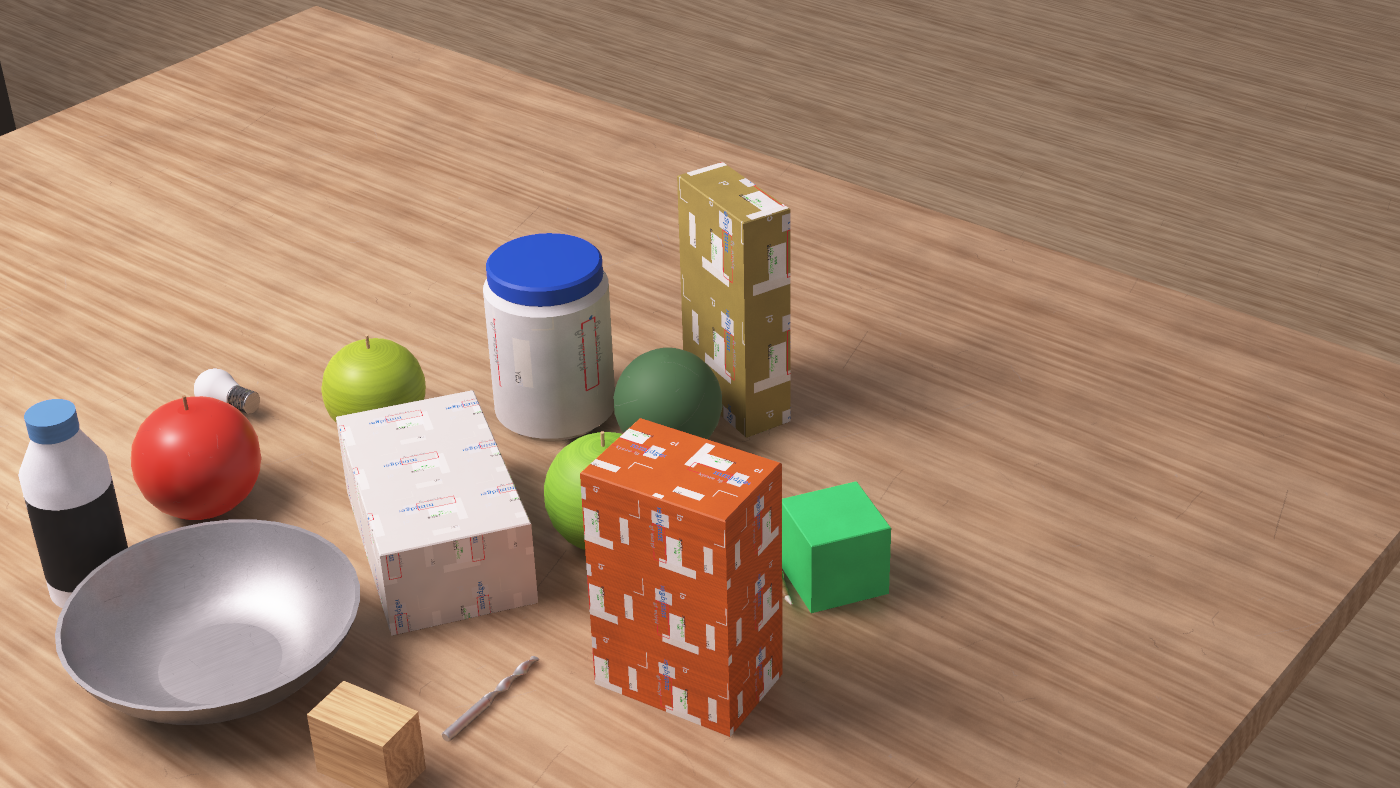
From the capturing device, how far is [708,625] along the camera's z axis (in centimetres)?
108.5

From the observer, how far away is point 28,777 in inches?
43.68

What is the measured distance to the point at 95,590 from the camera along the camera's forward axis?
1.189 m

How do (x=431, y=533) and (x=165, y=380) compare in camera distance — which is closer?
(x=431, y=533)

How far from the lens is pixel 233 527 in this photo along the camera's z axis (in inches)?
48.47

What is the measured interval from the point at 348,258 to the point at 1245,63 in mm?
2368

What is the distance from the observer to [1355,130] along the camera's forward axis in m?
3.306

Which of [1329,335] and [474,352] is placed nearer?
[474,352]

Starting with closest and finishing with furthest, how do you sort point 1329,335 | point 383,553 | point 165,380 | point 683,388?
1. point 383,553
2. point 683,388
3. point 165,380
4. point 1329,335

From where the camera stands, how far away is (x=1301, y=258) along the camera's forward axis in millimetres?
2949

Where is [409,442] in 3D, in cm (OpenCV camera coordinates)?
(-18.7, 3.1, 126.9)

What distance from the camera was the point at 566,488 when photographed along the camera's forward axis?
4.037ft

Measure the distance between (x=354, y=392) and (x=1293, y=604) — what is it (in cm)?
62.9

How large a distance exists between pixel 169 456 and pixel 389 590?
0.617 ft

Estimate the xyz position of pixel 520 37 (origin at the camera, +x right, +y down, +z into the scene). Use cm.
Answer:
(-34.0, -67.5, 372.6)

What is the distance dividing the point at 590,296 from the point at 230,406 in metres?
0.249

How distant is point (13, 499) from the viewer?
133.4cm
